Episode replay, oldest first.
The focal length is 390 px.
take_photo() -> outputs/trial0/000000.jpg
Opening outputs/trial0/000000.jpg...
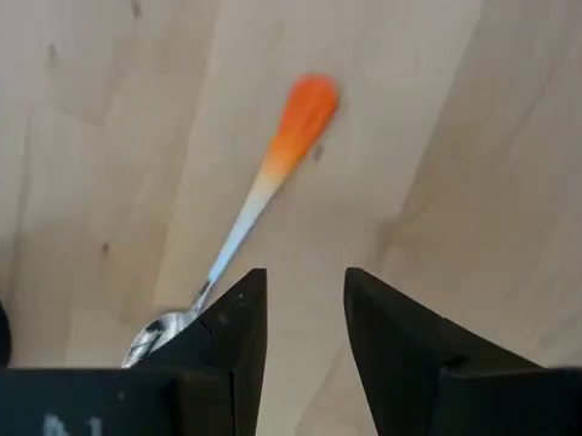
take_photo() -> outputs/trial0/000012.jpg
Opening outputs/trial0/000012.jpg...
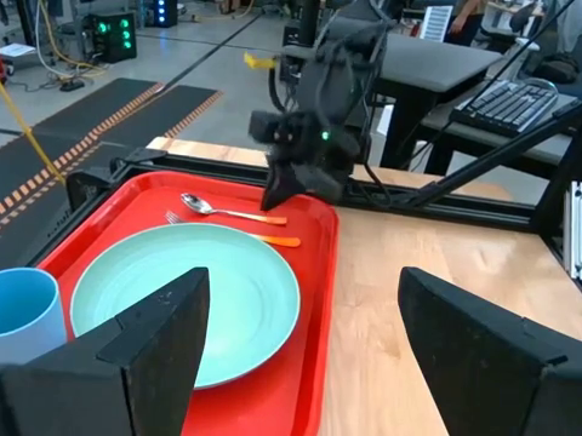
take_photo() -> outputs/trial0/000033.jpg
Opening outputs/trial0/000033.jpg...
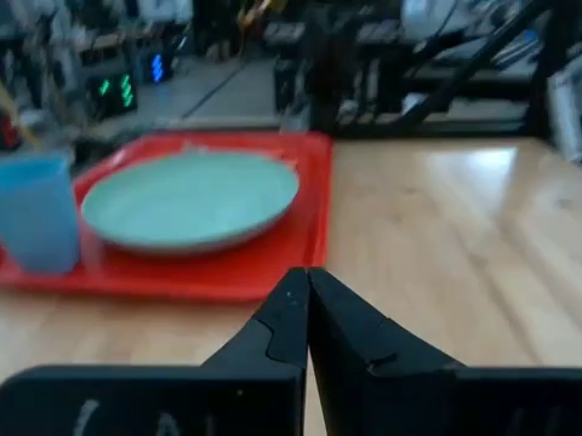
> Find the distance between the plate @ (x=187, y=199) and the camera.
Around 50.9 cm.
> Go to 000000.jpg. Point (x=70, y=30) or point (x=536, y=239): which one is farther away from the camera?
Point (x=70, y=30).
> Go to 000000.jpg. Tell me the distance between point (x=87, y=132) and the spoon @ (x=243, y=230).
Around 8.6 cm.
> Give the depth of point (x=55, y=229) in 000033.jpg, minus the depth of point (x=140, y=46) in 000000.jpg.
19.2 cm.
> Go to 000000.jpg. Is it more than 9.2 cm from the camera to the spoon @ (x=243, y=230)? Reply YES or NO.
YES.
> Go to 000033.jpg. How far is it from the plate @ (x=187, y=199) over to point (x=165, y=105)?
Around 449.2 cm.
